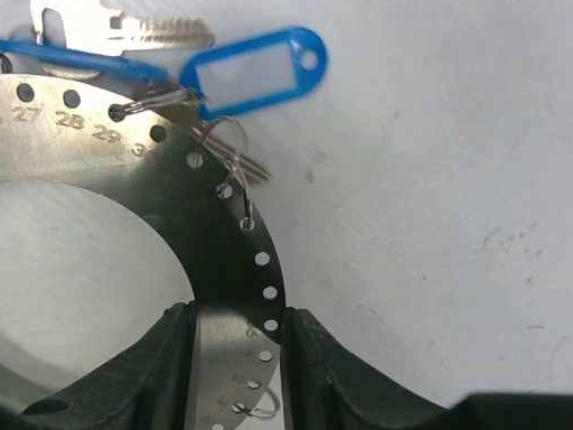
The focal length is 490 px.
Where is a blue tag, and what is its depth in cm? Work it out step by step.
Position in the image: (307, 56)
Opposite edges: (245, 40), (264, 106)
Size in pixels = sqrt((264 - 245)^2 + (106 - 40)^2) = 69 px
True size: about 2.1 cm
Distance from the camera = focal length * true size / size in pixels = 490 * 2.1 / 69 = 14.9 cm
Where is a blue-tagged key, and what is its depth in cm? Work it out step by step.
Position in the image: (257, 73)
Opposite edges: (245, 40), (264, 106)
Size in pixels = sqrt((264 - 245)^2 + (106 - 40)^2) = 69 px
True size: about 2.1 cm
Distance from the camera = focal length * true size / size in pixels = 490 * 2.1 / 69 = 14.9 cm
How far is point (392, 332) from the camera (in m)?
0.202
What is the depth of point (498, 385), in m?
0.222
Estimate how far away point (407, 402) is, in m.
0.072
